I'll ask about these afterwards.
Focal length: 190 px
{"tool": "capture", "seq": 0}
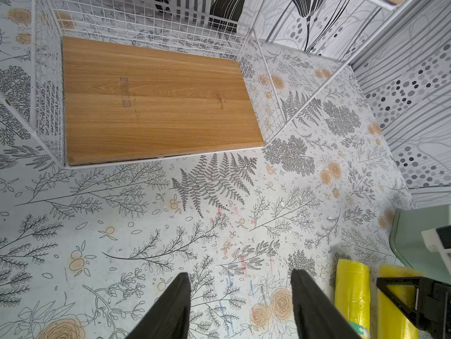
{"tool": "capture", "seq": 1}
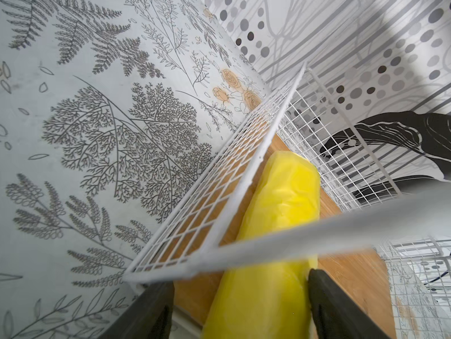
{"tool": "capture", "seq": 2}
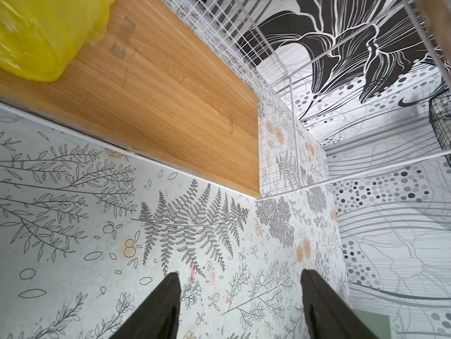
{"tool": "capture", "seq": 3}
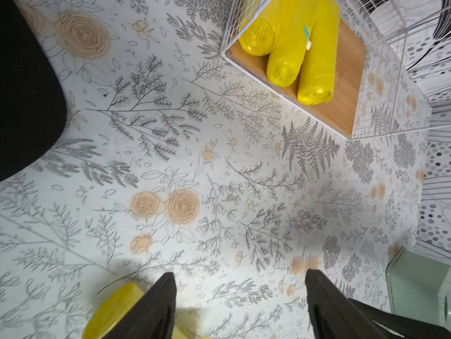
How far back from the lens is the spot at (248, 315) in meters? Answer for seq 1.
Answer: approx. 0.078 meters
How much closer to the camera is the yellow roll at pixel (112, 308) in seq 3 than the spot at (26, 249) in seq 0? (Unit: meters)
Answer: 0.043 meters
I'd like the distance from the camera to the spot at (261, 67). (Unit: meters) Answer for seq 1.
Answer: approx. 0.314 meters
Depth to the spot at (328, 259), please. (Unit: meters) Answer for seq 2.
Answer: approx. 0.466 meters
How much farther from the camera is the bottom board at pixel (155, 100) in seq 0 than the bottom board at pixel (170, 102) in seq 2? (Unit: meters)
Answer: 0.098 meters
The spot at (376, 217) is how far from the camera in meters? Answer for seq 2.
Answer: approx. 0.590 meters
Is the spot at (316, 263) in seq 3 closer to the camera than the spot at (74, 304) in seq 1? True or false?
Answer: false
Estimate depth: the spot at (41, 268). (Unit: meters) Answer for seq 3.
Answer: approx. 0.177 meters
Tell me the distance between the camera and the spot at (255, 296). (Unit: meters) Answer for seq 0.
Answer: approx. 0.270 meters
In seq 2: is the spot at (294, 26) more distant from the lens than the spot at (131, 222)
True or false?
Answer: true
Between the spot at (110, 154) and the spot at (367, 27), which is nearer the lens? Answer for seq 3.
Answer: the spot at (110, 154)
